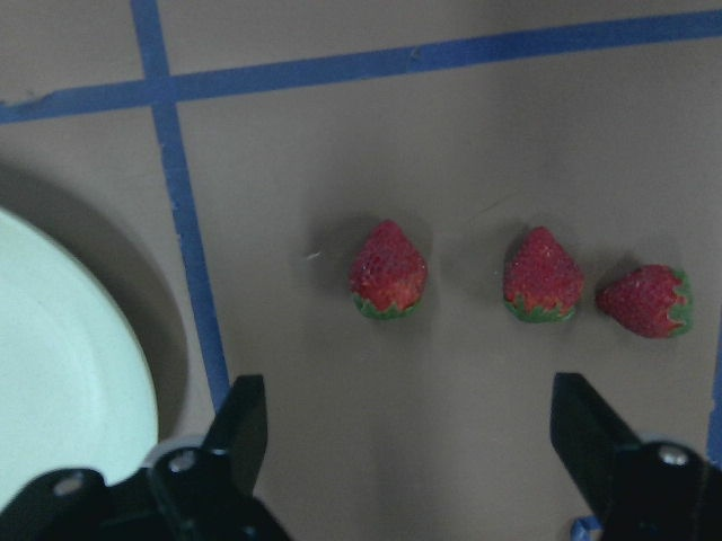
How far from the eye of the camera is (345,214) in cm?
21.9

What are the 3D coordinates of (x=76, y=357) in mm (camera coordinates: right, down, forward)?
(-126, 38, 225)

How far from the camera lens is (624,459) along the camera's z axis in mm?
107

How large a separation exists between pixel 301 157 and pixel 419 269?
0.07 metres

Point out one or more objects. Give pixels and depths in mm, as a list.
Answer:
- table (451,125): 210 mm

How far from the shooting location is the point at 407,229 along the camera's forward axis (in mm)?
223

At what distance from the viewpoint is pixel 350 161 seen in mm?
213

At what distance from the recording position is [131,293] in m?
0.22

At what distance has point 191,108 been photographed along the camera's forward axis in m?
0.20

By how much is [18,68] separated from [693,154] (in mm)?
268

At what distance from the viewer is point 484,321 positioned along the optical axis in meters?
0.24

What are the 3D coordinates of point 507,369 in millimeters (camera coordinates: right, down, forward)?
(63, 47, 244)

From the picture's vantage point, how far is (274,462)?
253mm

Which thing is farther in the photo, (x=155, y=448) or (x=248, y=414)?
(x=155, y=448)

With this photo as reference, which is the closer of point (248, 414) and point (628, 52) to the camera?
point (248, 414)

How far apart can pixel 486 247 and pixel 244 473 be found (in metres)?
0.14

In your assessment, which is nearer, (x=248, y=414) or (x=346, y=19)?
(x=248, y=414)

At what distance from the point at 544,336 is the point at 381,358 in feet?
0.24
